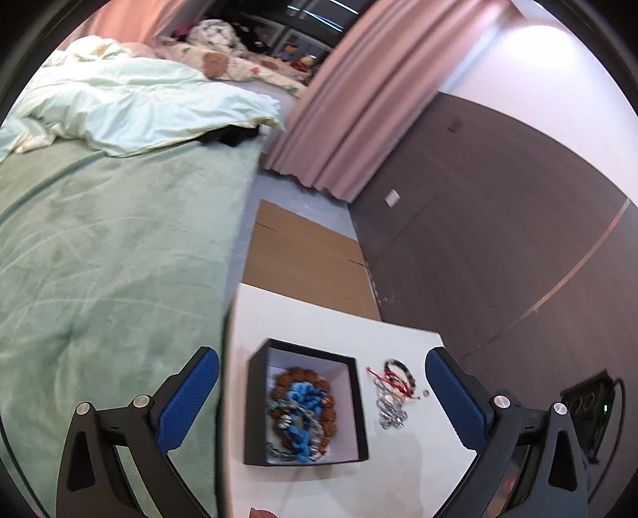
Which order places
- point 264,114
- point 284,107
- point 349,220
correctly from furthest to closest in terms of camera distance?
point 349,220, point 284,107, point 264,114

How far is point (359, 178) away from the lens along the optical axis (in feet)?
5.434

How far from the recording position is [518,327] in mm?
601

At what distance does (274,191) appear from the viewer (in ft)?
4.816

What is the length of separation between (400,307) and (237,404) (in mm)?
1016

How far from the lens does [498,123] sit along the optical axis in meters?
0.788

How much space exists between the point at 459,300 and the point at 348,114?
1.230m

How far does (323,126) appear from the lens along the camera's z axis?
1344mm

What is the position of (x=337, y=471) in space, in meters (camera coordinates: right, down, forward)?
(0.019, 0.220, 0.214)

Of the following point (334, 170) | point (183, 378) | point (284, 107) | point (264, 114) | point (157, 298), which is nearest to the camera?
point (183, 378)

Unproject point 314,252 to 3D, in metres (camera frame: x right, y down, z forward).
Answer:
(-0.033, -0.127, 1.271)

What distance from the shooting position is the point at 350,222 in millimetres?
1760

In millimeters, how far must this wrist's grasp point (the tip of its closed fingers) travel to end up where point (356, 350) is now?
245

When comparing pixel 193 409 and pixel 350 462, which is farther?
pixel 350 462

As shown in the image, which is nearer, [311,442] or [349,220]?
[311,442]

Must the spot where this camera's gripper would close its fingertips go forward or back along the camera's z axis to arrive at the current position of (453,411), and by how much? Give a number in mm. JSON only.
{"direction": "back", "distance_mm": 56}

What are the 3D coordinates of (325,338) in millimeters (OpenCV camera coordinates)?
(7, 87, 341)

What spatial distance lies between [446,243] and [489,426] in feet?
3.516

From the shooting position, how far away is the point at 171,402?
0.065m

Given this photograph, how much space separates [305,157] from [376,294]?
99.4cm

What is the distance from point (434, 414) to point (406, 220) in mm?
1097

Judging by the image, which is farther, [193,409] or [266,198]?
[266,198]

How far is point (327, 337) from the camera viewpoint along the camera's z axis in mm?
344

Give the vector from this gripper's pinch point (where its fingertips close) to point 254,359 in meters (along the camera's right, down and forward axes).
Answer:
(-0.067, 0.048, 0.103)

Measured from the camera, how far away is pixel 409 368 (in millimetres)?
391

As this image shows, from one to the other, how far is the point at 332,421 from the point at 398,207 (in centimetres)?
131.7

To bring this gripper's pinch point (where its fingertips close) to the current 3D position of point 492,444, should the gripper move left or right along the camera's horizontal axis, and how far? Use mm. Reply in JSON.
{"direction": "right", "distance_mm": 49}
